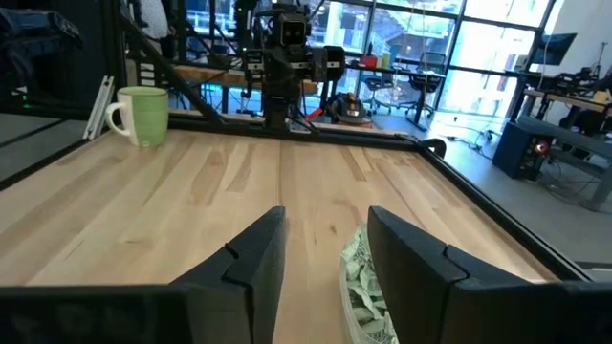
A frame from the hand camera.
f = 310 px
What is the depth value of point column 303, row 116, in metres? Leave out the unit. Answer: 0.78
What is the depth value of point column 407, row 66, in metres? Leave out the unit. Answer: 4.23
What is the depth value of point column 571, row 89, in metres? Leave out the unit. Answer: 3.19
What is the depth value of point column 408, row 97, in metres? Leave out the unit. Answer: 4.40
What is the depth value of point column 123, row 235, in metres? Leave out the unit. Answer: 0.36
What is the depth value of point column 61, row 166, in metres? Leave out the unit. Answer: 0.49
